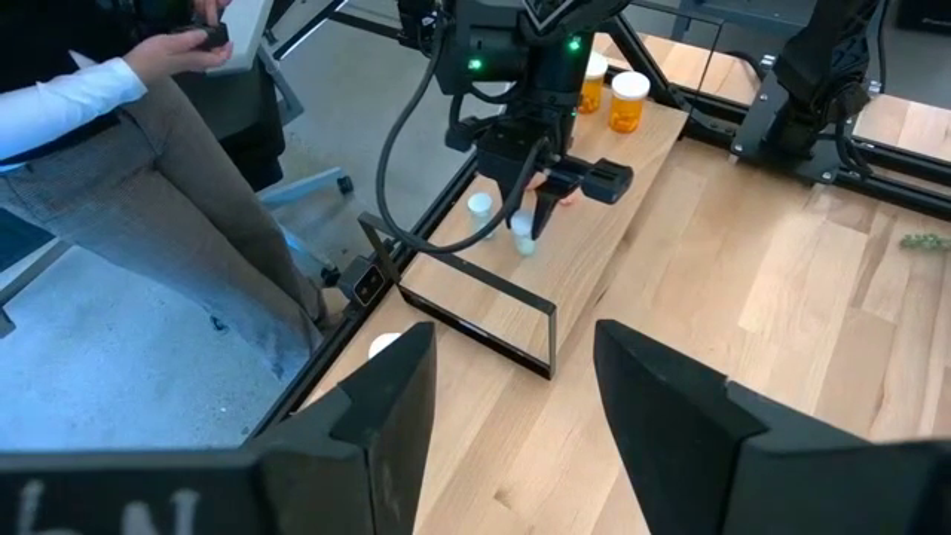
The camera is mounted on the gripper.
Figure out the distance from the fingertips to the white bottle at <516, 229>. I need it in centimeters. Round it.
Answer:
40
